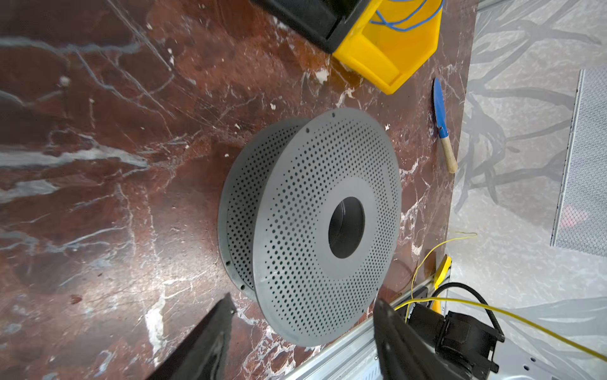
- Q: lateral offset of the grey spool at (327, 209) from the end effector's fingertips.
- 2.3 centimetres to the right
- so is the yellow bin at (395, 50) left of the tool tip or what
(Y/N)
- N
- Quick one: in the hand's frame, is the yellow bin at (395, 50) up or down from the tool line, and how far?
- 11.4 centimetres up
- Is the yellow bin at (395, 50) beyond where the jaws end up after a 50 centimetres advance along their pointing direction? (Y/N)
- N
